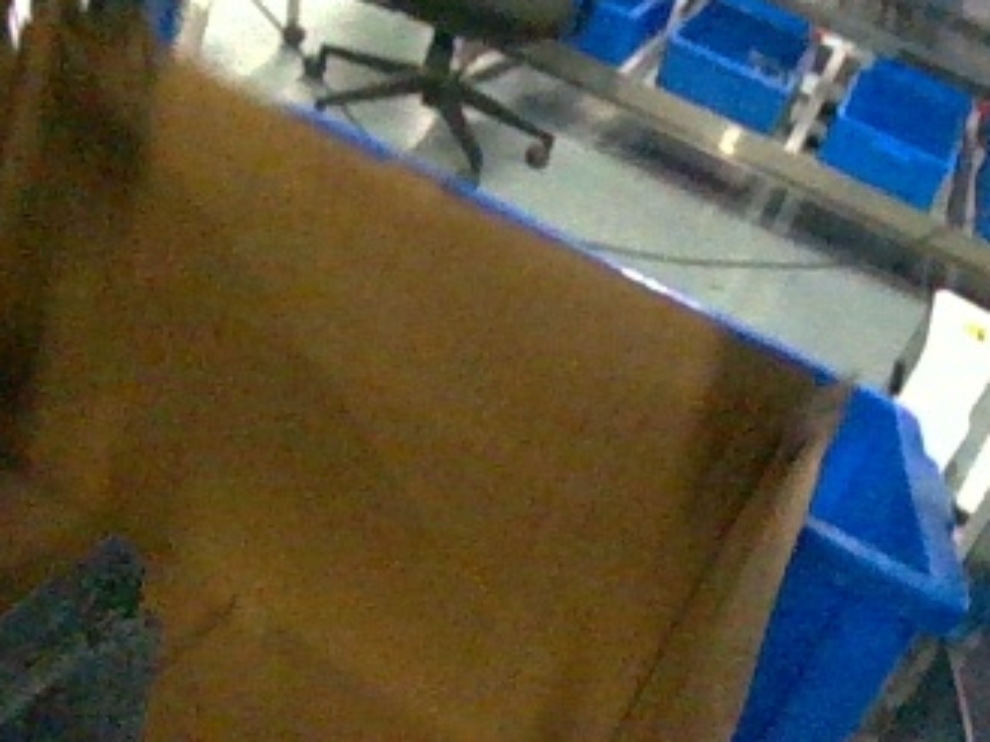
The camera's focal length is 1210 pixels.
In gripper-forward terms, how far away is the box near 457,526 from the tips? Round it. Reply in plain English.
Along the tool axis, the box near 457,526 sits beyond the tool tip by 26 centimeters.
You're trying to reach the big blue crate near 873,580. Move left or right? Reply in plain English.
In this image, the big blue crate near 873,580 sits on the gripper's right.
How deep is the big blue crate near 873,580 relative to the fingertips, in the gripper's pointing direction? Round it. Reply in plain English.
Along the gripper's pointing direction, the big blue crate near 873,580 lies ahead of the fingertips by 25 centimeters.
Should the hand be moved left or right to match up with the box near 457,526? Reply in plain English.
The box near 457,526 lies to the gripper's left.
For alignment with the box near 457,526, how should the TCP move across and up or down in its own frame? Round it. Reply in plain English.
The sideways and vertical offset from the gripper's axis to the box near 457,526 is 4 centimeters to the left and 21 centimeters down.
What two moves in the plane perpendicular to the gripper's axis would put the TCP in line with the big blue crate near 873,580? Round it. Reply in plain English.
The in-plane displacement from the gripper axis to the big blue crate near 873,580 amounts to 11 centimeters to the right and 23 centimeters down.
